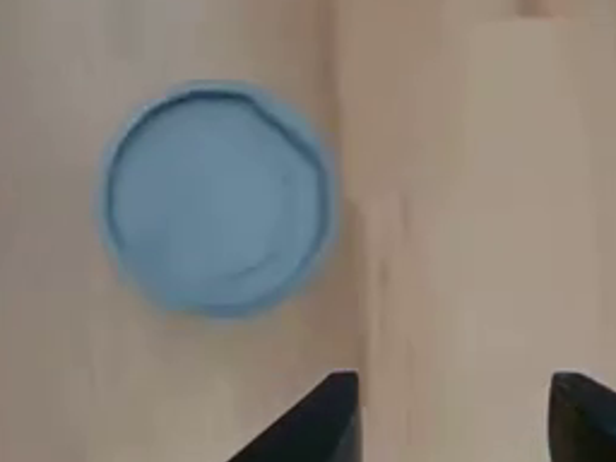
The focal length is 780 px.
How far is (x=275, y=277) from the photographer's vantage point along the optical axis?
22.1 centimetres

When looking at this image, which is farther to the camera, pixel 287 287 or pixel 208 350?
pixel 208 350

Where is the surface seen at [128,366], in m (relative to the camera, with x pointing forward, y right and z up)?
(0.263, -0.058, -0.045)

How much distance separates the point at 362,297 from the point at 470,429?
6.2cm

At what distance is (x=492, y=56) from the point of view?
0.289m

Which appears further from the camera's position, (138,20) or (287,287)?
(138,20)

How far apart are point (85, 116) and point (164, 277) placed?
0.269 ft

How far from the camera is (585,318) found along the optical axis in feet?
0.928

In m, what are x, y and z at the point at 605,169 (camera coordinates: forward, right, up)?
(0.290, 0.114, 0.023)

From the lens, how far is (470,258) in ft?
0.919

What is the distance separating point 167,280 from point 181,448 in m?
0.075

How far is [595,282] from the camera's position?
0.285m

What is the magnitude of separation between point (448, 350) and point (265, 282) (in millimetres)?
88

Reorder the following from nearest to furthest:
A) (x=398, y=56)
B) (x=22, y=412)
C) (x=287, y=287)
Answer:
(x=287, y=287), (x=22, y=412), (x=398, y=56)

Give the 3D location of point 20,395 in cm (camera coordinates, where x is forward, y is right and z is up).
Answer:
(25.9, -9.1, -5.3)

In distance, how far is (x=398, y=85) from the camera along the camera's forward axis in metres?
0.284

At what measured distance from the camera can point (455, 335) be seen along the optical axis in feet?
0.907

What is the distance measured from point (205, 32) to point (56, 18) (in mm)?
48

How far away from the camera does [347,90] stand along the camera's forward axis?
28.1 centimetres

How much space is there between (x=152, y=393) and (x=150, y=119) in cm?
9.5

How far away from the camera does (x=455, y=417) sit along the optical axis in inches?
10.77

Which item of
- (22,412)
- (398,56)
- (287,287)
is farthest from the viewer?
(398,56)
